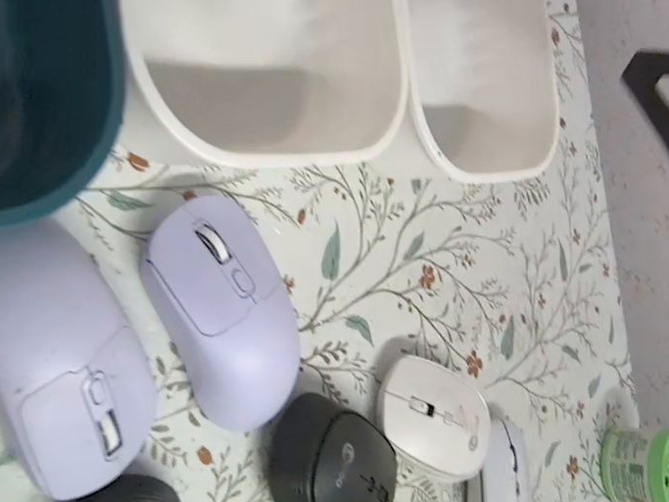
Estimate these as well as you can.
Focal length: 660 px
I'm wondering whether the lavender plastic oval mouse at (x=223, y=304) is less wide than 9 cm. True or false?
True.
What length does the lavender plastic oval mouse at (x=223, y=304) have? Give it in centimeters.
About 10.6 cm.
